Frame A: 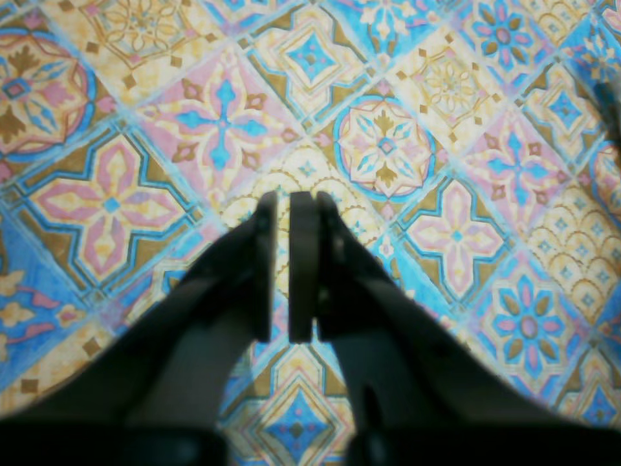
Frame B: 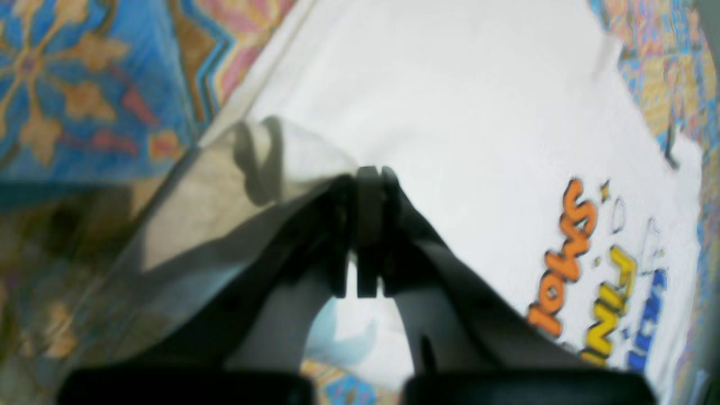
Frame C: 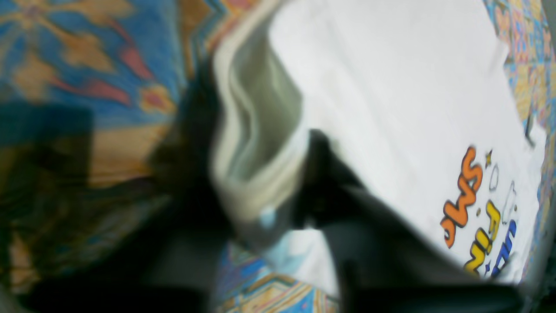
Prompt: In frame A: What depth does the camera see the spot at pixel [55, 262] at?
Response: It's about 19.8 centimeters away.

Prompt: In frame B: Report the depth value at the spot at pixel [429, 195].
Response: It's roughly 19.2 centimeters from the lens.

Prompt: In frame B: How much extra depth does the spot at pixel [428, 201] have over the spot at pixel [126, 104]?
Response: The spot at pixel [428, 201] is farther by 7.4 centimeters.

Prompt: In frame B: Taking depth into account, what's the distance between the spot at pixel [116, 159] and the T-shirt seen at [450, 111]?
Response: My estimate is 17.8 centimeters.

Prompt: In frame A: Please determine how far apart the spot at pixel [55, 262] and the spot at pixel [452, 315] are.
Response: It comes to 26.4 centimeters.

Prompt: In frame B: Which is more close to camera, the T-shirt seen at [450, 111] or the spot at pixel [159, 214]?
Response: It looks like the spot at pixel [159, 214] is nearer.

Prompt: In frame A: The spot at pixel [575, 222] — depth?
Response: Somewhere near 31.2 centimeters.

